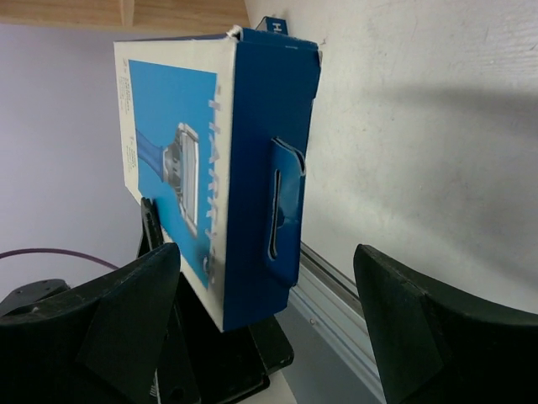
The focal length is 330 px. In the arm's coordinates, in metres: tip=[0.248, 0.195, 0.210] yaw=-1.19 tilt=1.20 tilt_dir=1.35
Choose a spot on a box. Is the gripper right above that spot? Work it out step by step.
Box: pixel (215, 108)
Where the gripper would land: (260, 242)
Error right in the picture: about 0.011 m (as if seen from straight overhead; perspective puts the point's pixel left of the landing spot)
Error up in the picture: about 0.058 m
Picture right, in the arm's axes = (cos(yaw), sin(yaw)) = (cos(-1.19), sin(-1.19)) = (0.372, -0.928)
Picture up, in the arm's axes = (-sin(yaw), cos(yaw)) = (0.928, 0.372)
Move = error right * picture right + error up * picture up = 0.011 * (0.372, -0.928) + 0.058 * (0.928, 0.372) = (0.058, 0.011) m
New position = tip + move = (0.248, 0.195) + (0.058, 0.011) = (0.306, 0.206) m
Length of the move = sqrt(0.058^2 + 0.011^2) = 0.059 m
Lined up (within 0.02 m)? 0.059 >= 0.02, so no
